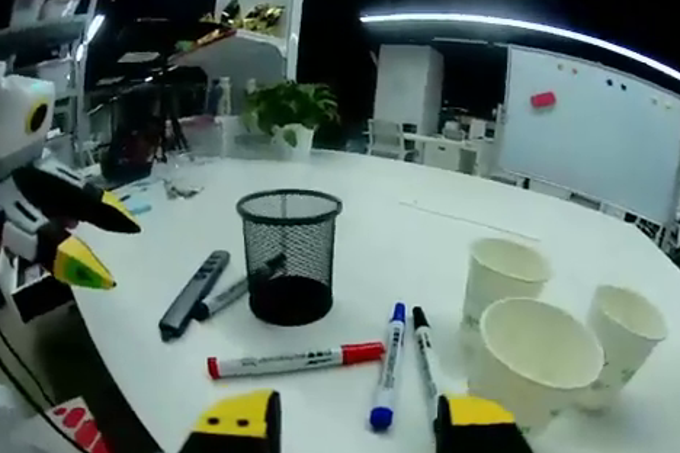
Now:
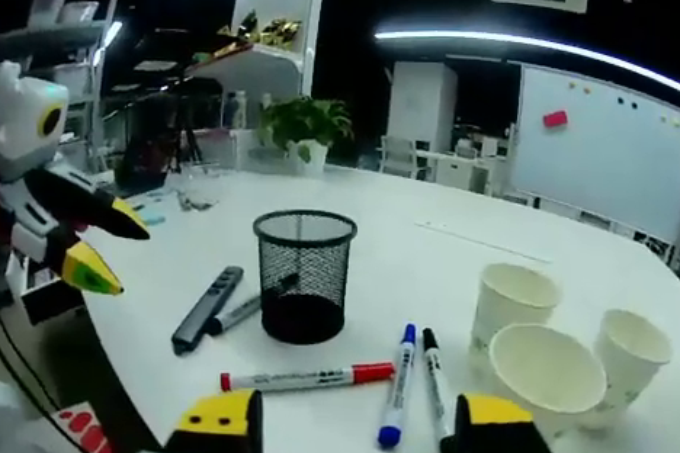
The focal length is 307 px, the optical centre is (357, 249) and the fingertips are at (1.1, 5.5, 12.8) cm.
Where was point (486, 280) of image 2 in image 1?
[475, 256]
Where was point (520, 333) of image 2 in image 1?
[512, 306]
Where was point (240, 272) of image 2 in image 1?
[226, 256]
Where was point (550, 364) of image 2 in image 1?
[542, 339]
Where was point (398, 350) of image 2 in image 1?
[388, 329]
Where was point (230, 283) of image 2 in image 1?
[217, 267]
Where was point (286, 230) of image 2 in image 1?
[271, 209]
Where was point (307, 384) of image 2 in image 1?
[295, 365]
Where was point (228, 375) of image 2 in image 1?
[215, 359]
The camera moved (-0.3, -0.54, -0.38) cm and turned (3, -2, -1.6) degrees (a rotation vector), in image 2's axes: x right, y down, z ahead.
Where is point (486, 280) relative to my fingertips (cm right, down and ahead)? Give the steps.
Same point in image 1: (475, 256)
Lens distortion: small
Without the rotation = (475, 256) rotated by (-3, 2, 1.6) degrees = (487, 276)
Shift in y = 276 − 280 = -4 px, too small to triangulate
Depth by eye ≈ 21.7 cm
Right of the camera ≈ 9.7 cm
Down from the camera ≈ 2.4 cm
From the fingertips = (right, down, depth) − fingertips = (9.7, 2.4, 21.7) − (1.1, 5.5, 12.8) = (8.6, -3.1, 8.9) cm
Between the fingers? no
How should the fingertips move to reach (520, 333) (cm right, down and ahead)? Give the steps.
Same point in image 1: (512, 306)
Lens distortion: too large to triangulate
Depth by eye ≈ 16.2 cm
Right of the camera ≈ 9.9 cm
Down from the camera ≈ 5.1 cm
From the fingertips = (right, down, depth) − fingertips = (9.9, 5.1, 16.2) − (1.1, 5.5, 12.8) = (8.8, -0.4, 3.4) cm
Between the fingers? no
